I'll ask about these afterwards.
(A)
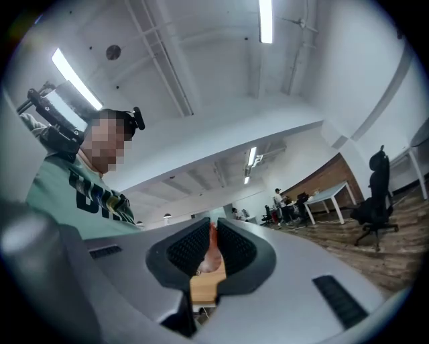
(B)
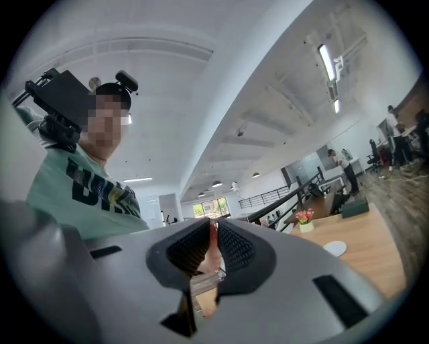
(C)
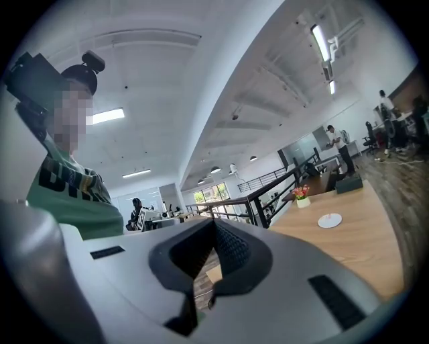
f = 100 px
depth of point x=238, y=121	425 cm
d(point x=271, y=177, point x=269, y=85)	626 cm
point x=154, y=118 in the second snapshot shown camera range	238 cm
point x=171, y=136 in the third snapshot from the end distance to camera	199 cm
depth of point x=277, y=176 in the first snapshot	483 cm
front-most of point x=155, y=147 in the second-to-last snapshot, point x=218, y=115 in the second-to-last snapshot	point x=218, y=115 in the second-to-last snapshot
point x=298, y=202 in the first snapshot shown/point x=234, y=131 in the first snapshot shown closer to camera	point x=234, y=131 in the first snapshot shown
